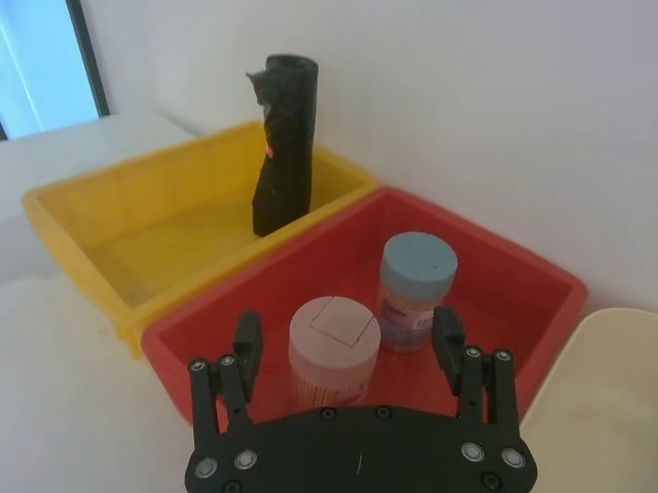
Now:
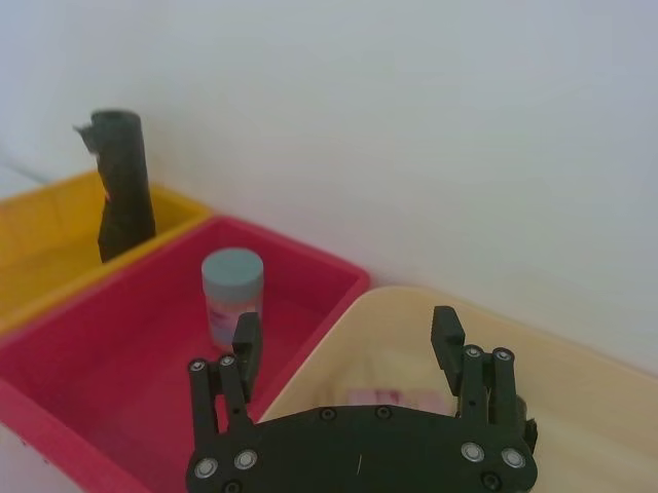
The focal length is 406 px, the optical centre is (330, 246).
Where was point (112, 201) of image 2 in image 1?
[274, 160]
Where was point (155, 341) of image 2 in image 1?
hidden
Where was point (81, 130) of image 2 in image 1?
[254, 77]
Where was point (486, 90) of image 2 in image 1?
out of view
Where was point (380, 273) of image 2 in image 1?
[598, 285]
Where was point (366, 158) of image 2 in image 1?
[623, 131]
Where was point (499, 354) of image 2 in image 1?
on the gripper
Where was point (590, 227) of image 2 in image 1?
out of view
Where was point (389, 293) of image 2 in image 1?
[621, 316]
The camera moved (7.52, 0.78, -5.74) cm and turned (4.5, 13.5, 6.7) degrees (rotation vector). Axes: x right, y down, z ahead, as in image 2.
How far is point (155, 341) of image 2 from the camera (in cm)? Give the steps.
In image 1: hidden, so can't triangulate
Estimated depth ≈ 35.2 cm
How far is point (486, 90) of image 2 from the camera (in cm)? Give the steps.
In image 1: out of view, so can't triangulate
Estimated depth ≈ 26.5 cm
